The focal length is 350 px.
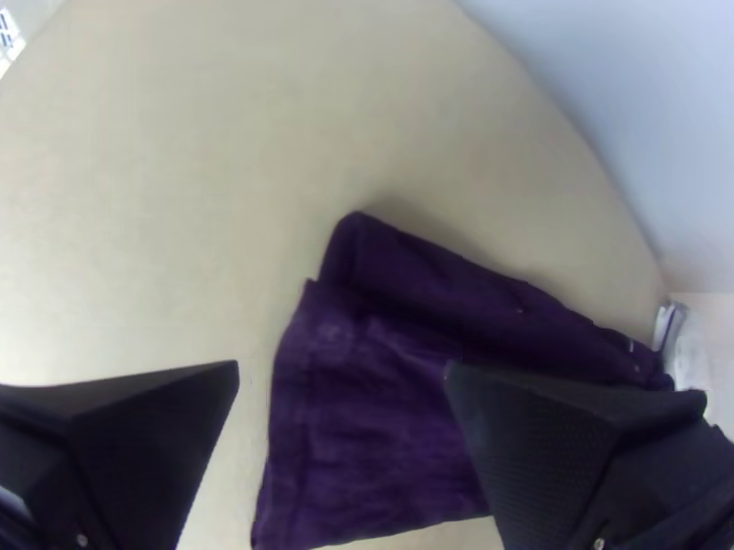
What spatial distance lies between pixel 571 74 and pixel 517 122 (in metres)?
0.300

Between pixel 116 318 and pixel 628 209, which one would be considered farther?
pixel 628 209

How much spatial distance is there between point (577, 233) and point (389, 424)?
28.4 centimetres

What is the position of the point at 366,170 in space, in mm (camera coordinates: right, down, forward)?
(0, -63, 207)

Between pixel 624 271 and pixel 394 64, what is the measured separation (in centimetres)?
42.1

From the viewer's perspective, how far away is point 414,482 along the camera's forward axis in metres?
0.212

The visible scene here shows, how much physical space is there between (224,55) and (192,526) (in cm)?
27.9

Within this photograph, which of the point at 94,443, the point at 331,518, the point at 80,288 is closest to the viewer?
the point at 94,443

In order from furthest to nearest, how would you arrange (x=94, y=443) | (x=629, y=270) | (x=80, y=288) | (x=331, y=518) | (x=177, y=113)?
(x=629, y=270), (x=331, y=518), (x=177, y=113), (x=80, y=288), (x=94, y=443)

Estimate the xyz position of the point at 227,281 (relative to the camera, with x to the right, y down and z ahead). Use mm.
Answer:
(-70, 3, 167)

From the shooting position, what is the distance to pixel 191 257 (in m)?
0.158

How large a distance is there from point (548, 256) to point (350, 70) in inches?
9.21

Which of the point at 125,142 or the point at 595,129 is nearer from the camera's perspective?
the point at 125,142

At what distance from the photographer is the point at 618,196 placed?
0.406 meters

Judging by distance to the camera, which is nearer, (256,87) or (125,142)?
(125,142)

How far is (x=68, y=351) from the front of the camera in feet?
0.408

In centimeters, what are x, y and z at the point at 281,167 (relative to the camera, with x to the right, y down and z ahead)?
(-4.6, -5.9, 18.2)

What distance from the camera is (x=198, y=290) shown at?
0.160 metres

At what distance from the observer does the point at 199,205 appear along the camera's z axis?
0.526ft

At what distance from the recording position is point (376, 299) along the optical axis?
0.191 meters

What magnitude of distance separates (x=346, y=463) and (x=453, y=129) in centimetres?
24.1

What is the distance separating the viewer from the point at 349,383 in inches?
7.42

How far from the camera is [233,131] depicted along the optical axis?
0.553 ft
